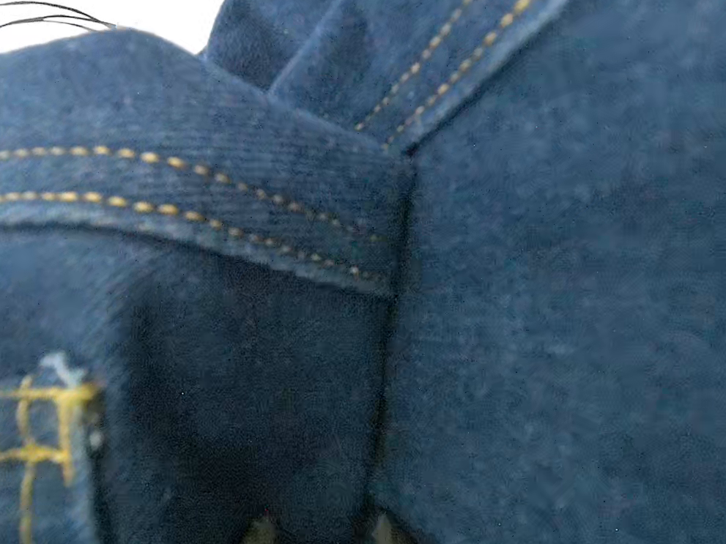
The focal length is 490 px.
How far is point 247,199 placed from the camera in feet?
0.249

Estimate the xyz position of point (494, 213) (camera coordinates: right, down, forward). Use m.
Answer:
(0.019, -0.008, 0.074)

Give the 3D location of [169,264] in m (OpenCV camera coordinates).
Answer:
(-0.028, -0.001, 0.070)

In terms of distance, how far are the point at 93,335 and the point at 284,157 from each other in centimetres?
3.7

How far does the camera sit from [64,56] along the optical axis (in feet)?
0.229

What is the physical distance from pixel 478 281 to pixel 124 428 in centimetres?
5.7

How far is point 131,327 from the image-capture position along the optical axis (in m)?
0.068

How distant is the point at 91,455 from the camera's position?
67 mm

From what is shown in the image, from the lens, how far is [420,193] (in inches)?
3.41

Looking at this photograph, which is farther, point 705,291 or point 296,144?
point 296,144

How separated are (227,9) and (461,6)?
76 mm

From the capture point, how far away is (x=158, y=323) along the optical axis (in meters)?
0.070

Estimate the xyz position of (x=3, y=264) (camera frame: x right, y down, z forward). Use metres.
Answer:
(-0.051, -0.001, 0.066)

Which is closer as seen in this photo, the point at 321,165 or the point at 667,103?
the point at 667,103

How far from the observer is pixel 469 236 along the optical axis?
7.8 cm

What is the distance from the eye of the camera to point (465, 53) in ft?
0.236

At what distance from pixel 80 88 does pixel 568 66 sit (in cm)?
6.7

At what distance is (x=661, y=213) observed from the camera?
0.056 metres

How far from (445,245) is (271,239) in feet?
0.094
